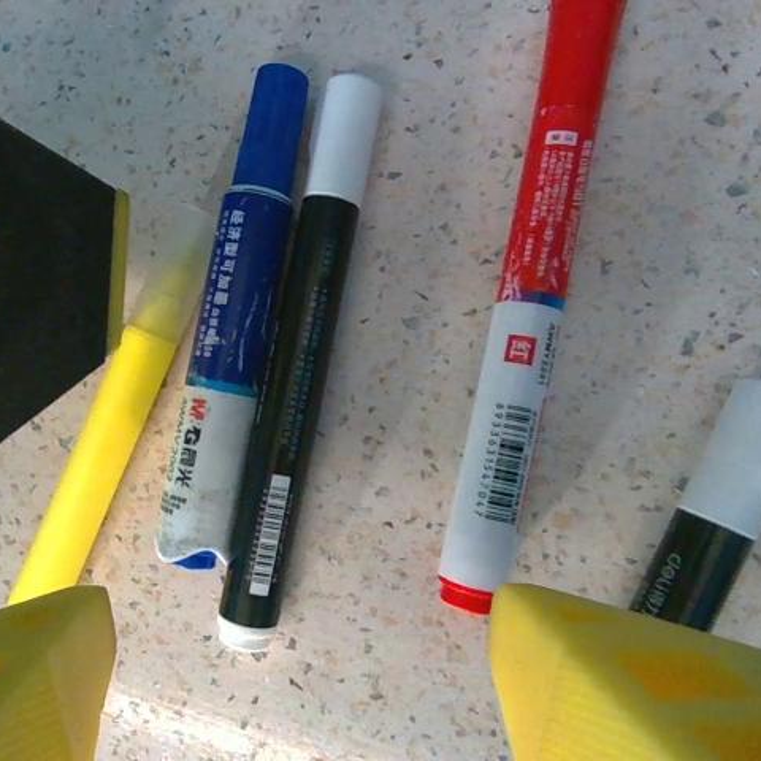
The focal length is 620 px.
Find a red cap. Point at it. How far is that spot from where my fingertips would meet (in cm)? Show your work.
Where the fingertips would meet: at (300, 617), depth: about 9.3 cm
Red cap: at (582, 45), depth: about 13.7 cm
Forward = object depth - fingertip depth = 13.7 - 9.3 = 4.4 cm
Right of the fingertips: about 6.4 cm
Down from the fingertips: about -11.1 cm
Distance = sqrt(forward^2 + right^2 + down^2) = sqrt(4.4^2 + 6.4^2 + (-11.1)^2) = 13.5 cm
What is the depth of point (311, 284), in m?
0.151
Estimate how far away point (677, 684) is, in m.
0.068
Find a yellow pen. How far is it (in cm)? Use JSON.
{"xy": [99, 476], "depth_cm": 16.8}
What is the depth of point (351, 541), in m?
0.158
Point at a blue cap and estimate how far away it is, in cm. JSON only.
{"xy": [278, 114], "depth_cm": 15.6}
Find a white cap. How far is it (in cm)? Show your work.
Location: (347, 130)
Edge pixels: (332, 197), (357, 74)
Size in pixels = sqrt((357 - 332)^2 + (197 - 74)^2) = 126 px
Physical size: about 3.1 cm
Depth = focal length * physical size / size in pixels = 620 * 3.1 / 126 = 15.3 cm
